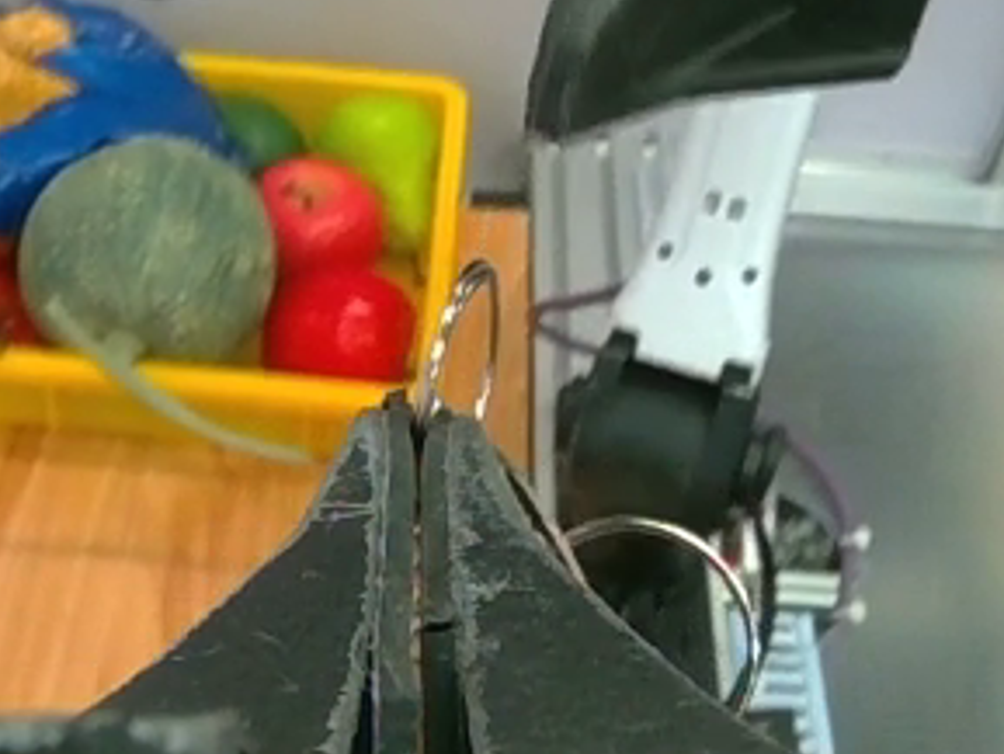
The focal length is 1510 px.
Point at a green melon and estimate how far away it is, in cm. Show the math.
Pixel: (151, 248)
Endpoints: (19, 250), (276, 250)
Size in pixels = 276 − 19 = 257 px
True size ≈ 11.9 cm
Depth = focal length × true size / size in pixels = 1510 × 11.9 / 257 = 69.9 cm
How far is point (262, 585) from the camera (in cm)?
10.0
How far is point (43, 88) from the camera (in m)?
0.767
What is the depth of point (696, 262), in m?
0.589
